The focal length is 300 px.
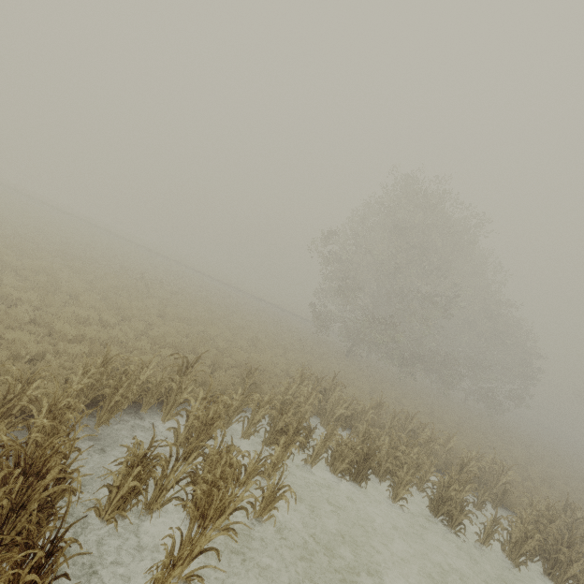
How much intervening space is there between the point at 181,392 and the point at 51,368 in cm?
297

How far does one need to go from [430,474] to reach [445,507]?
4.01ft

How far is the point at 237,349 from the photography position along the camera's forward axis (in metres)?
14.2

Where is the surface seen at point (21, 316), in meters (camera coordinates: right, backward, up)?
(-7.94, -8.86, -0.75)

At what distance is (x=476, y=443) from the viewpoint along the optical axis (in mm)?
18529

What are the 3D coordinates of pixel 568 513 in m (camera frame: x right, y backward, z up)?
(10.45, -11.16, -8.38)

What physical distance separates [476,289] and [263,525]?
30763 mm

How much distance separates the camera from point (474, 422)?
26.5 meters

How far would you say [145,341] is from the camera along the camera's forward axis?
35.4 ft

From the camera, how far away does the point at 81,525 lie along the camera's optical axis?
4.84 metres

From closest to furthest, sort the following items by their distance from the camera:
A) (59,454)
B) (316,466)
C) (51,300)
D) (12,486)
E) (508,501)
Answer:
(12,486) < (59,454) < (316,466) < (51,300) < (508,501)

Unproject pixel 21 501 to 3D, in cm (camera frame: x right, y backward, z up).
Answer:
(-331, -366, -257)

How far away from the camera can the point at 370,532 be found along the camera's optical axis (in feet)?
26.8

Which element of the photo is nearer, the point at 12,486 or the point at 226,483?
the point at 12,486

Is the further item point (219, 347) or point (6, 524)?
point (219, 347)

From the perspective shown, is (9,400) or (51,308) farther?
(51,308)

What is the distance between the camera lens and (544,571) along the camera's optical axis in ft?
29.7

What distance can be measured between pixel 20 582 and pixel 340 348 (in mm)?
29555

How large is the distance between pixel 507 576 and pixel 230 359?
11.5 m

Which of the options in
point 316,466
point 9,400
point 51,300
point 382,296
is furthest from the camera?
point 382,296
